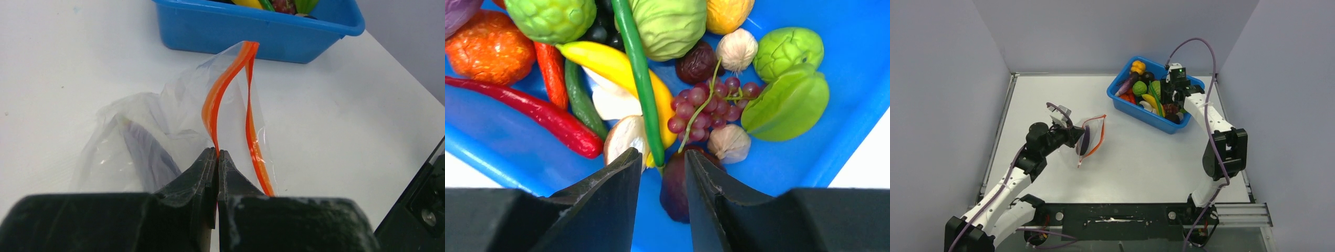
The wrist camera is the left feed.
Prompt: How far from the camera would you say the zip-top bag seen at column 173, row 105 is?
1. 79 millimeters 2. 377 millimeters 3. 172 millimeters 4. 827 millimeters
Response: 2

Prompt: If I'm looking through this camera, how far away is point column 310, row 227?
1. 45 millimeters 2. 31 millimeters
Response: 2

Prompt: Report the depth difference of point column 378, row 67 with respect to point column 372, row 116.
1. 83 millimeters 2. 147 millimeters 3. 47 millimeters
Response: 1

